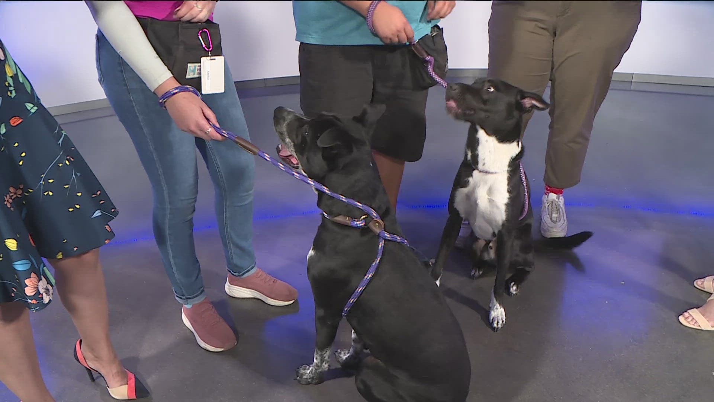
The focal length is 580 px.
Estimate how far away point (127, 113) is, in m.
1.42
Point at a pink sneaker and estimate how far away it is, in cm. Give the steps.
Position in the image: (261, 288)
Opposite edges: (225, 282), (297, 294)
Span in pixels = sqrt((297 - 225)^2 + (294 - 282)^2) = 73 px
Physical span: about 24.6 cm
Depth = focal length * physical span / span in pixels = 580 * 24.6 / 73 = 195.5 cm
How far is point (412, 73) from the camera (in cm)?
164.0
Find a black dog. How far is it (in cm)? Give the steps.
Position in the image: (394, 287)
Opposite edges: (315, 118), (420, 401)
Span in pixels = sqrt((420 - 315)^2 + (401 - 118)^2) = 302 px
Physical span: about 74.8 cm
Depth = focal length * physical span / span in pixels = 580 * 74.8 / 302 = 143.7 cm
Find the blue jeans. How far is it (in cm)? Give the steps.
Position in the image: (184, 174)
Opposite edges: (100, 34), (235, 274)
Span in pixels = sqrt((235 - 100)^2 + (274 - 34)^2) = 275 px
Physical span: about 75.2 cm
Depth = focal length * physical span / span in pixels = 580 * 75.2 / 275 = 158.6 cm
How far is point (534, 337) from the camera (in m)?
1.81
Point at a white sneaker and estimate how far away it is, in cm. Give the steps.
Position in the image: (553, 216)
Opposite edges: (551, 192), (554, 237)
Span in pixels = sqrt((554 - 551)^2 + (237 - 192)^2) = 45 px
Physical span: about 16.7 cm
Depth = focal length * physical span / span in pixels = 580 * 16.7 / 45 = 215.2 cm
